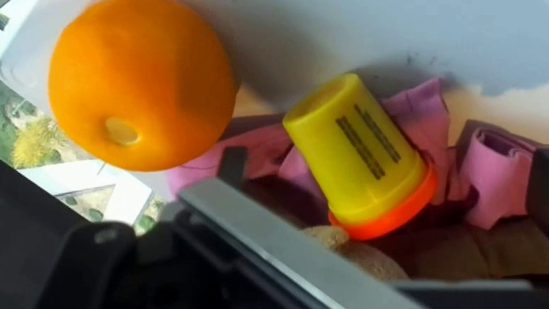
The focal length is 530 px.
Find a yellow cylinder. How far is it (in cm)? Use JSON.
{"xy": [373, 174], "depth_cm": 20.5}
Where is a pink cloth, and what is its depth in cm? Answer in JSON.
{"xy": [484, 163], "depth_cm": 21.8}
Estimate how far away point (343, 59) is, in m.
0.225
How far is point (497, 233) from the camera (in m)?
0.232
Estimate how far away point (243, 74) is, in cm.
24.3
